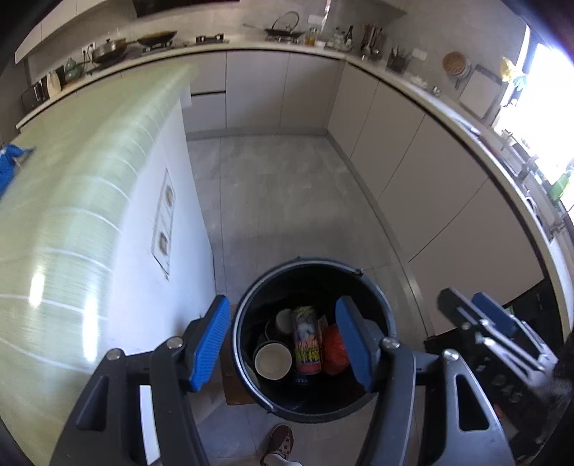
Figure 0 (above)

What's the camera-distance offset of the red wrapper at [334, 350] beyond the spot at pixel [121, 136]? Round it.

19 centimeters

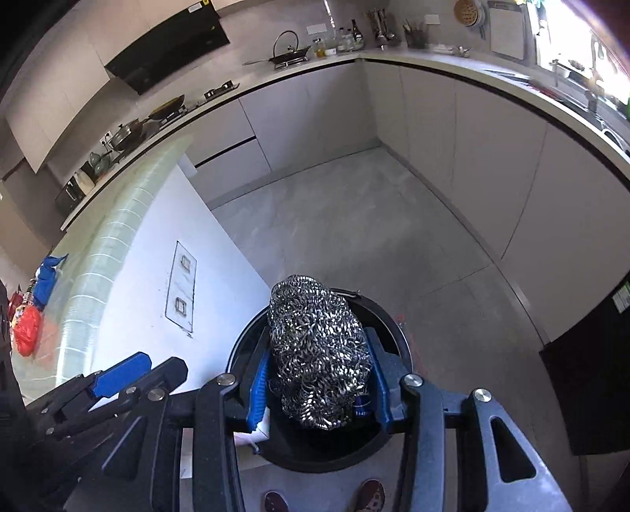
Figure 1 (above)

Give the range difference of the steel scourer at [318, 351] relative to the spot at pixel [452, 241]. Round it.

-96 centimeters

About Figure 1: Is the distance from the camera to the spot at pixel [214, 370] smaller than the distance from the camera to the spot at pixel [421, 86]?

Yes

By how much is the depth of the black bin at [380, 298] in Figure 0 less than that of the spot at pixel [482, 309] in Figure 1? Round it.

52 centimeters

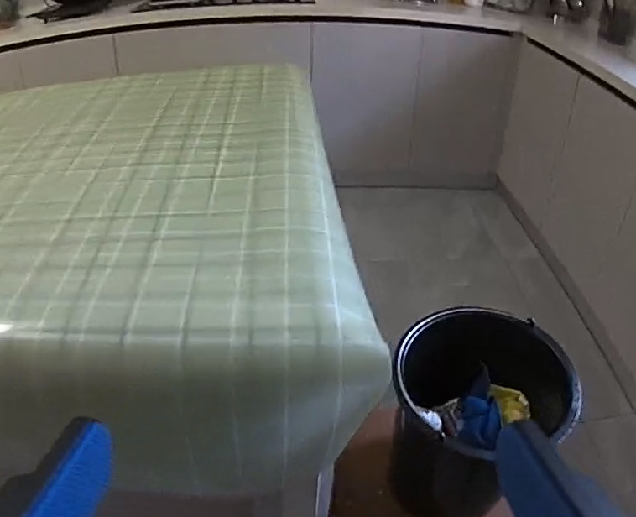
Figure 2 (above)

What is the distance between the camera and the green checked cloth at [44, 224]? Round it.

44 centimeters

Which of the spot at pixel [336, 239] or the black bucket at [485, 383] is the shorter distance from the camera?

The spot at pixel [336, 239]

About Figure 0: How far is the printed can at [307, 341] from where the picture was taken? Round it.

37 centimeters

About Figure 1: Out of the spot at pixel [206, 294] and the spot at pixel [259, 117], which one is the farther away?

The spot at pixel [259, 117]

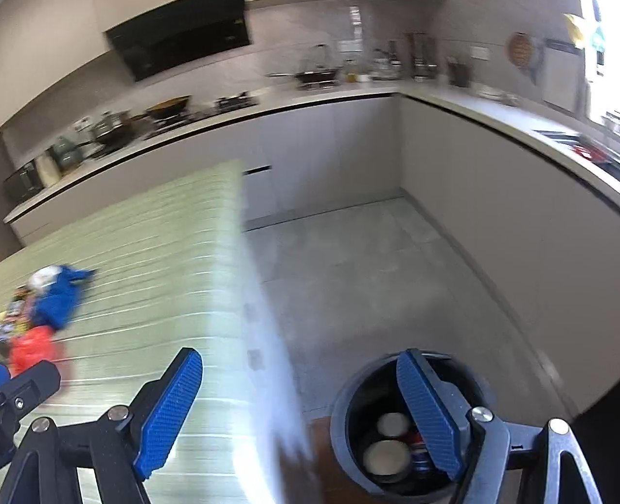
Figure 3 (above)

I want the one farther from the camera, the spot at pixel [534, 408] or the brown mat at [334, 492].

The spot at pixel [534, 408]

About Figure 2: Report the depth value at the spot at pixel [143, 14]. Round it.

169 centimeters

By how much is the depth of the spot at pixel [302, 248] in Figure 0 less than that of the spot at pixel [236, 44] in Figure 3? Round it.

46 centimeters

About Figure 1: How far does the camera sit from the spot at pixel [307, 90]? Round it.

123 centimeters

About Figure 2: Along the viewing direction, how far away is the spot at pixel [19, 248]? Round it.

41 centimeters

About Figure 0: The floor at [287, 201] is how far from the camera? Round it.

127 centimeters

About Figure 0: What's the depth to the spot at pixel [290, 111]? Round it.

149 centimeters

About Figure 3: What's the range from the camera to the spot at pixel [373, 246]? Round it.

165 centimeters

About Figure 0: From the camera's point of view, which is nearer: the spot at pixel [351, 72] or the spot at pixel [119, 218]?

The spot at pixel [119, 218]

